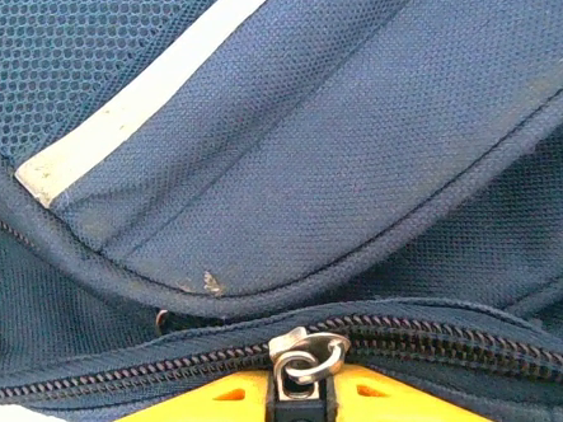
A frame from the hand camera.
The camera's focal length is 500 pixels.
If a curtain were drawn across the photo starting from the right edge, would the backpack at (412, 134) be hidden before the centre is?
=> Yes
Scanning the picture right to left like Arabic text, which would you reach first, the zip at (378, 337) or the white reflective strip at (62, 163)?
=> The zip
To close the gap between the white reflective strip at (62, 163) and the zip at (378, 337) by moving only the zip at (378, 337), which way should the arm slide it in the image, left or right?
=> Left
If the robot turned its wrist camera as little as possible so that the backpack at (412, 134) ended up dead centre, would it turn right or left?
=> Right
